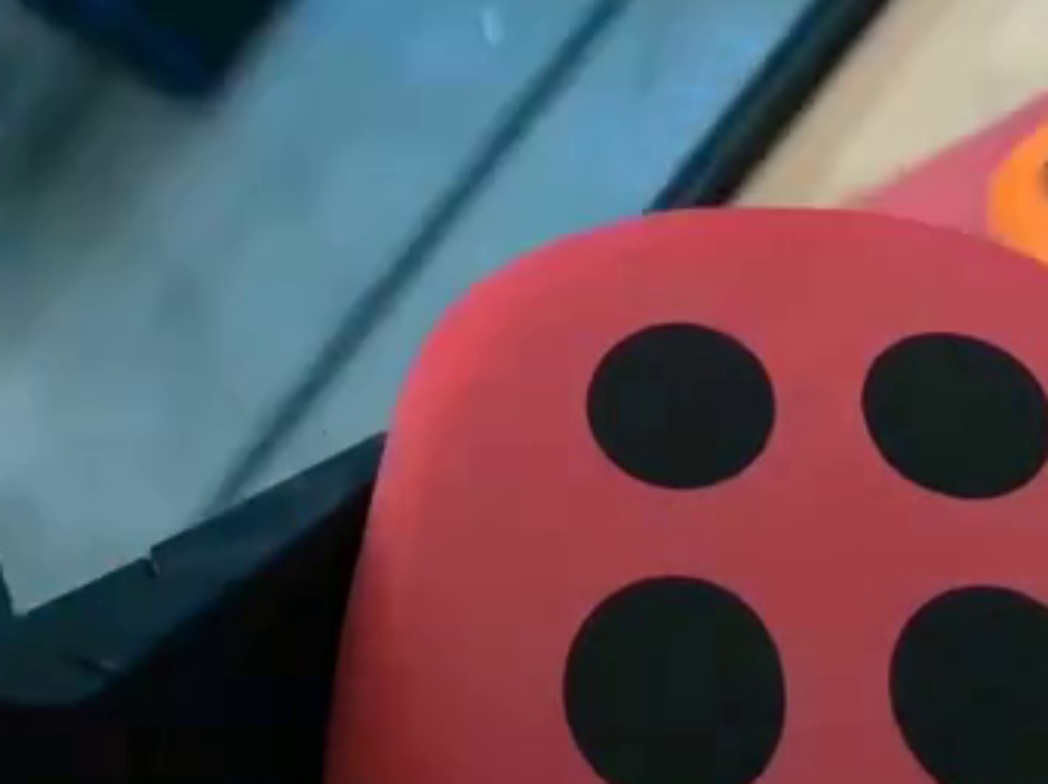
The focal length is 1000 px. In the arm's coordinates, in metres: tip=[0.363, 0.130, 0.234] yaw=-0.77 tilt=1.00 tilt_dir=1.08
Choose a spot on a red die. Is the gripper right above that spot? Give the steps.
Red die: pixel (806, 539)
Spot straight below the gripper: (767, 478)
Gap right in the image: about 0.010 m
Gap up in the image: about -0.014 m
Image right, in the arm's axes = (cos(yaw), sin(yaw)) = (cos(-0.77), sin(-0.77)) = (0.718, -0.696)
Image up, in the arm's axes = (-sin(yaw), cos(yaw)) = (0.696, 0.718)
Move = gap right * image right + gap up * image up = 0.010 * (0.718, -0.696) + (-0.014) * (0.696, 0.718) = (-0.003, -0.017) m
Goal = tip + move = (0.363, 0.130) + (-0.003, -0.017) = (0.360, 0.113) m
Length of the move = sqrt((-0.003)^2 + (-0.017)^2) = 0.017 m
Lined up (within 0.02 m)? 0.017 < 0.02, so yes
